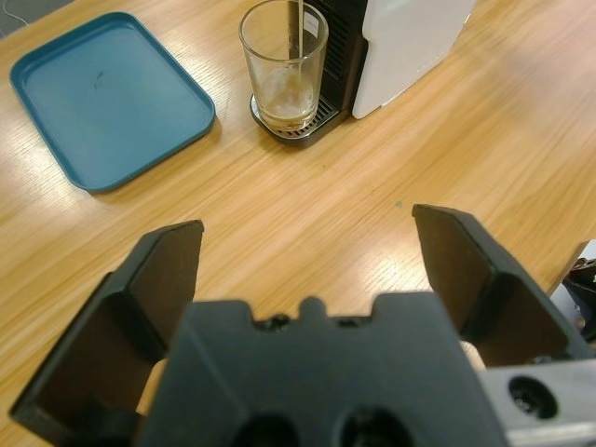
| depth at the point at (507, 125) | 34 cm |
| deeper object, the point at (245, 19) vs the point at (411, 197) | the point at (411, 197) |
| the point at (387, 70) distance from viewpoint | 28 cm |
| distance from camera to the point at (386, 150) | 32 cm |
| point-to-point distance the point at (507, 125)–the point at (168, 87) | 42 cm |
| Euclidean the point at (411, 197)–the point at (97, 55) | 42 cm |
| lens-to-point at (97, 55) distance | 34 cm |
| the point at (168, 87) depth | 33 cm |
